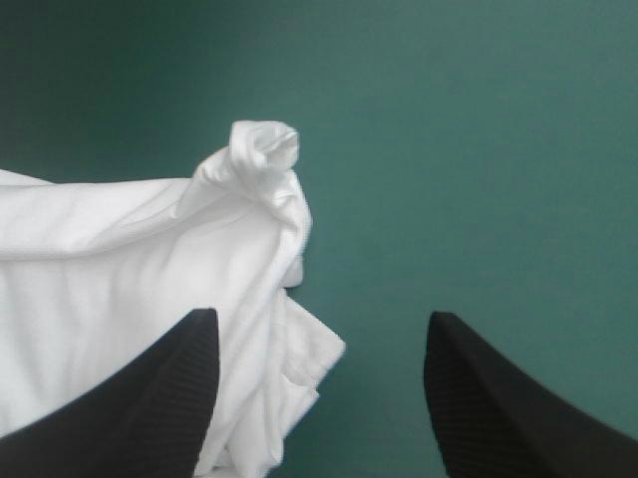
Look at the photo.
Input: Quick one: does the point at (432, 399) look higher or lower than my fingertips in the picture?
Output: lower
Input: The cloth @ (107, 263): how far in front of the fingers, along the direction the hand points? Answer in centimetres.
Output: 12.3
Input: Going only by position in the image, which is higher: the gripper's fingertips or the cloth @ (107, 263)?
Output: the cloth @ (107, 263)
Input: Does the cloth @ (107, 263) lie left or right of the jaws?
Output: left
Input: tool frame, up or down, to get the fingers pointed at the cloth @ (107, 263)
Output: down
